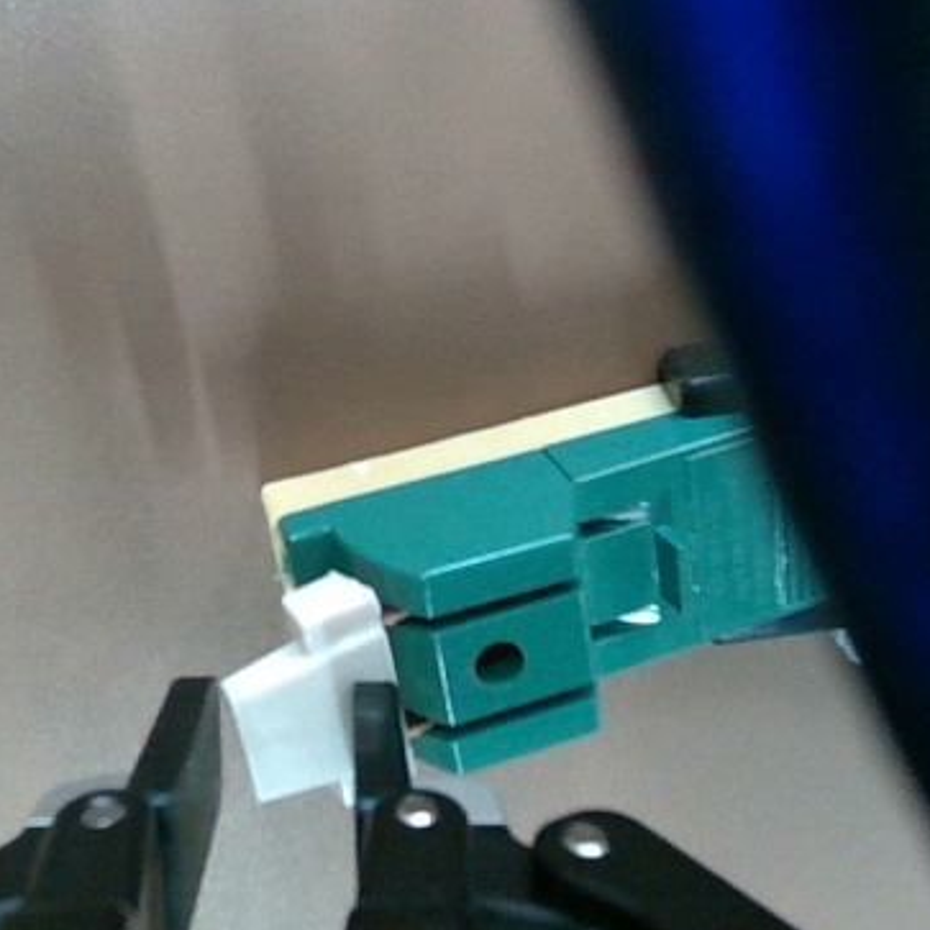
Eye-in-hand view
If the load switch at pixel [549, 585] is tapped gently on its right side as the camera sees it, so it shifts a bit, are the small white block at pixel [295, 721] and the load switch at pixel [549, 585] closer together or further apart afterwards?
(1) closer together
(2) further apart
(1)
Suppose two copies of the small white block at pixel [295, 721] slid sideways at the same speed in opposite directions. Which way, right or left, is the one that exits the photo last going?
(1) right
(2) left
(1)
